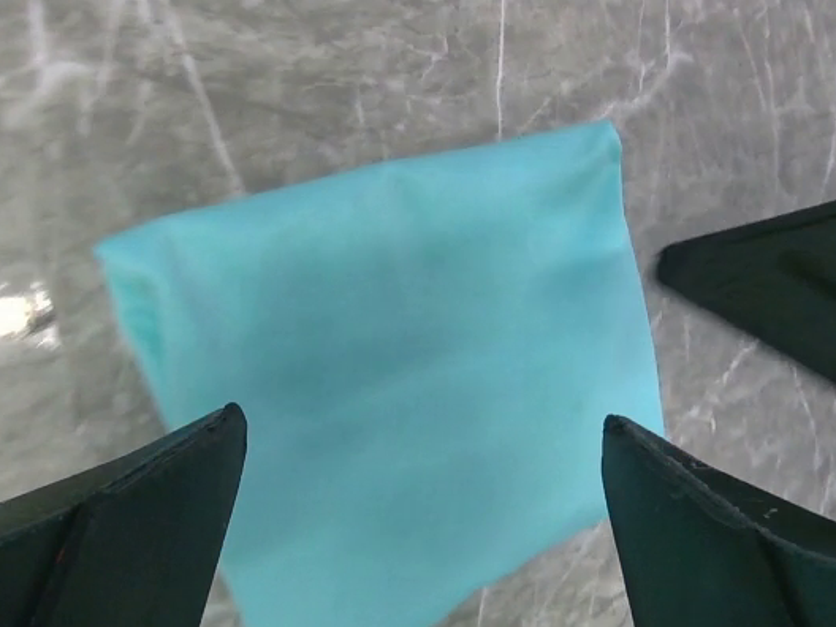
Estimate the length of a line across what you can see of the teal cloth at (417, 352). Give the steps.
Actual size: about 19.6 cm
Opposite edges: (344, 172), (506, 572)
Size in the image = sqrt((506 - 344)^2 + (572 - 172)^2) = 432 px
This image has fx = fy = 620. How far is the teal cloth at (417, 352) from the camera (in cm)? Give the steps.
Distance = focal length * actual size / size in the image = 620 * 19.6 / 432 = 28.1 cm
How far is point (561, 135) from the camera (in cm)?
31.4
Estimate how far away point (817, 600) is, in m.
0.063
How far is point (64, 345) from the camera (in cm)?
22.7
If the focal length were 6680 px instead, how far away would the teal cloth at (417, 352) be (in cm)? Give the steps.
Distance = focal length * actual size / size in the image = 6680 * 19.6 / 432 = 303.1 cm
